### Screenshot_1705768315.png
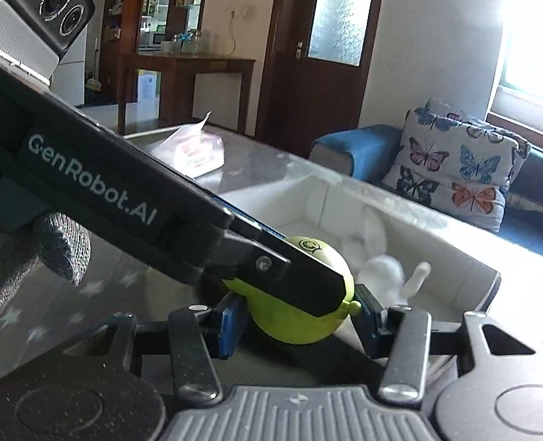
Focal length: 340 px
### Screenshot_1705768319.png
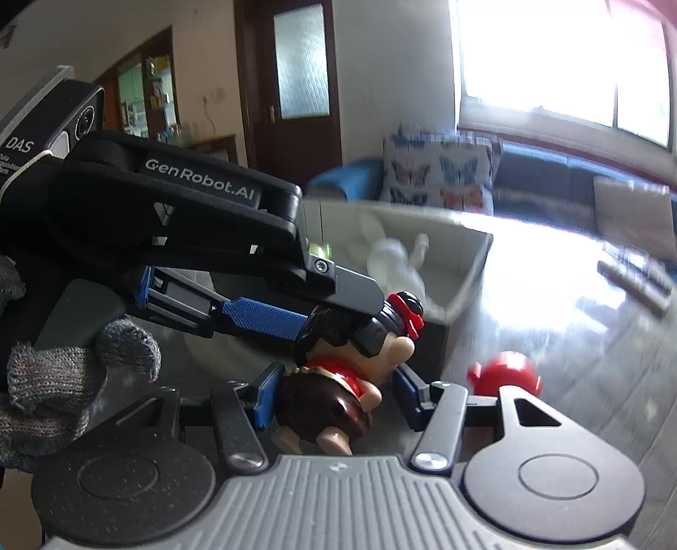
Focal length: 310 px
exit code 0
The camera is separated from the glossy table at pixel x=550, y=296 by 328 mm.
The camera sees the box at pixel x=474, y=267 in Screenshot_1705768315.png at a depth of 307 mm.
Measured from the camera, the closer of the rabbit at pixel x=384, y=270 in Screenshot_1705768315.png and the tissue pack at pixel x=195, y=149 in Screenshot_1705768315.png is the rabbit.
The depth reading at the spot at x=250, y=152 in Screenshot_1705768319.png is 2275 mm.
